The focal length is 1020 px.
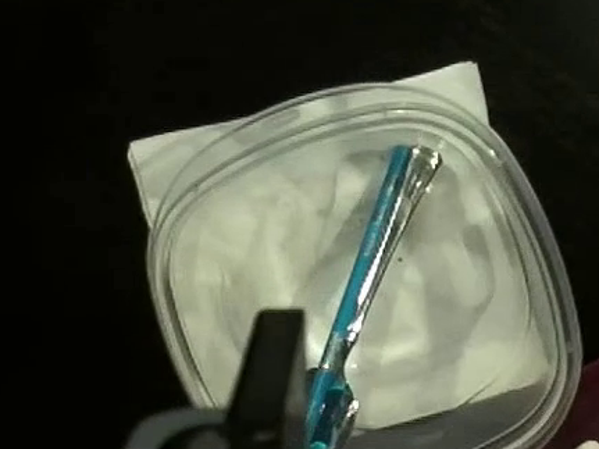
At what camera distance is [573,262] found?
0.473 m

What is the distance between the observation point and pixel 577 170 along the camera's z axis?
0.462 m

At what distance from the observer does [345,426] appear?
0.462 m

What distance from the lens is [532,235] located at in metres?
0.447

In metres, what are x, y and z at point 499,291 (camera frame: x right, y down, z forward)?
(0.094, 0.031, 0.473)

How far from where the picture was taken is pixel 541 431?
0.397m

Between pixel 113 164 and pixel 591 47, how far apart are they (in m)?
0.227

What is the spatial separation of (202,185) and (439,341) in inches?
5.27

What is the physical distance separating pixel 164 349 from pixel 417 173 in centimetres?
15.4

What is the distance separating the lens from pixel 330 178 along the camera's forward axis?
1.541 feet

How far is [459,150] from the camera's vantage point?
0.457 meters

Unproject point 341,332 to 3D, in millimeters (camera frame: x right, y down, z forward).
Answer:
(19, 49, 458)

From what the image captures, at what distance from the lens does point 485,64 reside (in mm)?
457

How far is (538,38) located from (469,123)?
5.0 centimetres

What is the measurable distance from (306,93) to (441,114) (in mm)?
63

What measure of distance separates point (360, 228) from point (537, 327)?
3.79 inches

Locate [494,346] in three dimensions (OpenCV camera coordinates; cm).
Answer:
(9.3, 5.8, 47.9)

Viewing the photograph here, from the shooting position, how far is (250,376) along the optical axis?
0.134m
